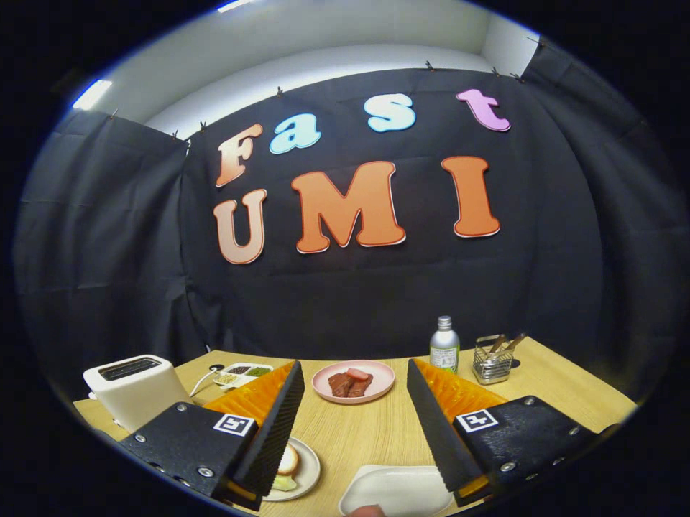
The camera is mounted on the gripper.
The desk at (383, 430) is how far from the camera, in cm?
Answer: 29.6
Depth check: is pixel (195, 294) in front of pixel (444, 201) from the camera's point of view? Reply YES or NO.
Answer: NO
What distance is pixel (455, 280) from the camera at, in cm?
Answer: 65.9
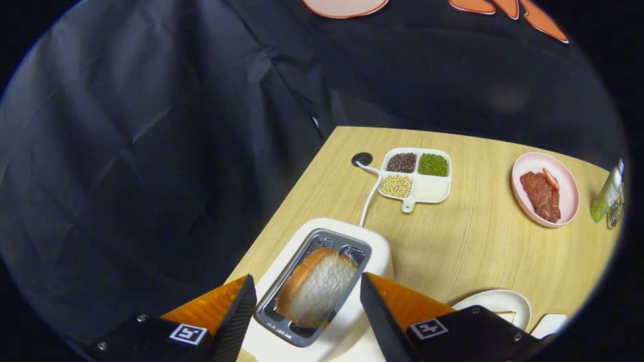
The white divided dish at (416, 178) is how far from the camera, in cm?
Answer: 43.5
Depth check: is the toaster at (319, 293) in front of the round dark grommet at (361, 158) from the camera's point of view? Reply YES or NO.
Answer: YES
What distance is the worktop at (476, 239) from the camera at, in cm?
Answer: 31.0
